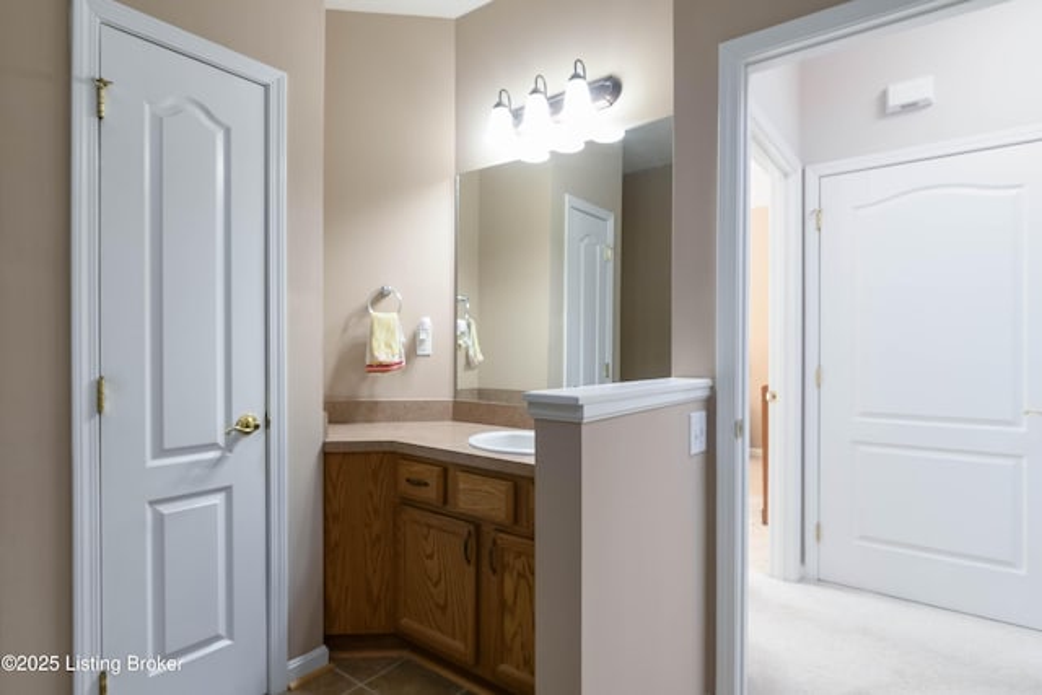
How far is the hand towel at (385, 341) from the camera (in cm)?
263.3
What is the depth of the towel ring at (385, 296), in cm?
272.5
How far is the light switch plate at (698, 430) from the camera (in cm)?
165.1
